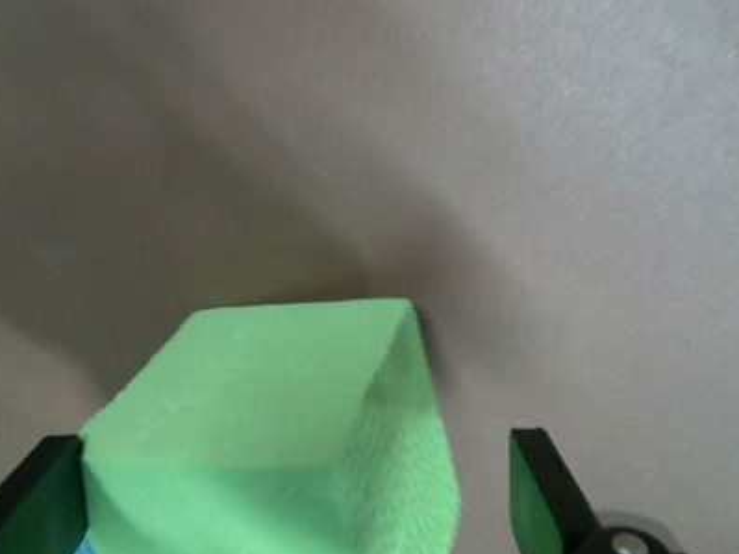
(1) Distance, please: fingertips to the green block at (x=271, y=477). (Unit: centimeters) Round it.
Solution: 4 cm
